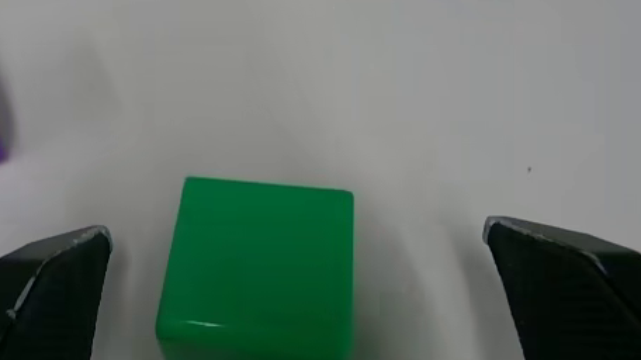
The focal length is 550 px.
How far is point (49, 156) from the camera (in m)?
0.12
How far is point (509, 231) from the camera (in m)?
0.10
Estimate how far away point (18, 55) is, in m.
0.14
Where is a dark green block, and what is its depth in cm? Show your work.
Pixel: (256, 284)
Edges: (165, 279), (354, 296)
Size in pixels = sqrt((354 - 165)^2 + (296 - 279)^2) = 190 px
Real size ≈ 2.8 cm
Depth = focal length * real size / size in pixels = 550 * 2.8 / 190 = 8.1 cm
